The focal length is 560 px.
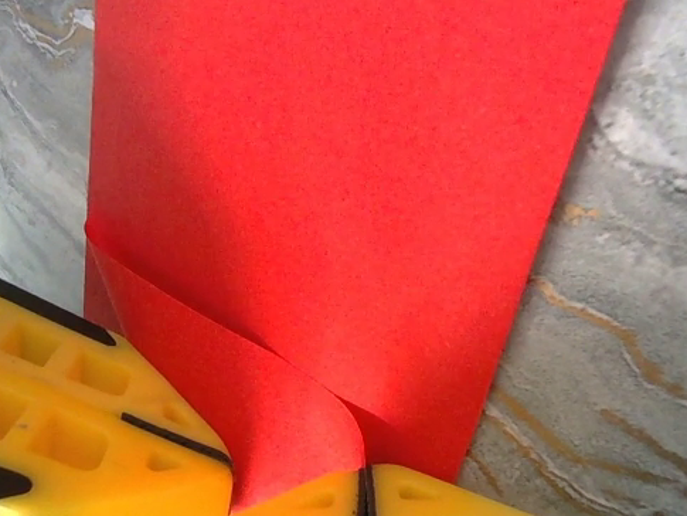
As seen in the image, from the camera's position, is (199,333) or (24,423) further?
(199,333)

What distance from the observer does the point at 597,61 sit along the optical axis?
2.50 inches

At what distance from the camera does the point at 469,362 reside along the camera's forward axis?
0.078m

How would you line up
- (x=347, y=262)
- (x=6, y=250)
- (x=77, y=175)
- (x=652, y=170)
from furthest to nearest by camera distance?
1. (x=6, y=250)
2. (x=77, y=175)
3. (x=347, y=262)
4. (x=652, y=170)

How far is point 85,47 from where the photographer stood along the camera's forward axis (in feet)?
0.377

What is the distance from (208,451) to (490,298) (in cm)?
5.8

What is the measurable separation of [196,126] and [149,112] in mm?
12

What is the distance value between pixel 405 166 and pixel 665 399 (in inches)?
1.77

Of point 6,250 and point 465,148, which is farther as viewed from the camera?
point 6,250

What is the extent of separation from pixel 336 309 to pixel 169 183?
4.1cm

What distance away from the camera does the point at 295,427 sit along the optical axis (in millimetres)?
96

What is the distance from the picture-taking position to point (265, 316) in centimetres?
9.8

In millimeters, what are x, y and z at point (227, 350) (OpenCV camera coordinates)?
(-21, 17, 102)

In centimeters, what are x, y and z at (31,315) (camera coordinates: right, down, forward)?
(-5.9, 1.1, 10.5)

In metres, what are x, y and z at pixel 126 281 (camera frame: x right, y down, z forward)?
(-0.045, 0.005, 0.115)

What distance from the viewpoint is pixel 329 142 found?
85mm

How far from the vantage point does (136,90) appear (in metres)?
0.105

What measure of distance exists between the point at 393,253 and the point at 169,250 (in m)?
0.049

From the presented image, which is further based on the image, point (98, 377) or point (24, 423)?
point (98, 377)

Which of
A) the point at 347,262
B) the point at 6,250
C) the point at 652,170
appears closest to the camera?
the point at 652,170

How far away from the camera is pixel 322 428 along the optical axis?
0.309ft

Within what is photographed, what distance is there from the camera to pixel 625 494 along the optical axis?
2.77 inches

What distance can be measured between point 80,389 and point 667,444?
0.089 meters
